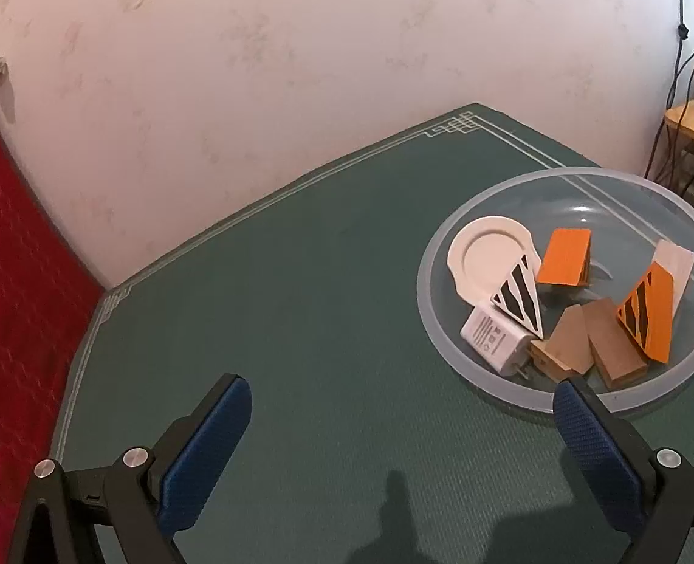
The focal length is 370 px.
Q: Who is nearer to the camera, point 584,76 or point 547,439?
A: When point 584,76 and point 547,439 are compared by distance to the camera, the closer is point 547,439.
Q: Who is nearer to the camera, point 435,465 or point 232,202?
A: When point 435,465 and point 232,202 are compared by distance to the camera, the closer is point 435,465.
Q: Who is nearer to the camera, point 434,147 or point 473,181?
A: When point 434,147 and point 473,181 are compared by distance to the camera, the closer is point 473,181.
Q: What's the distance to point 498,140 from the camera position?
A: The scene depth at point 498,140 is 42.4 cm.
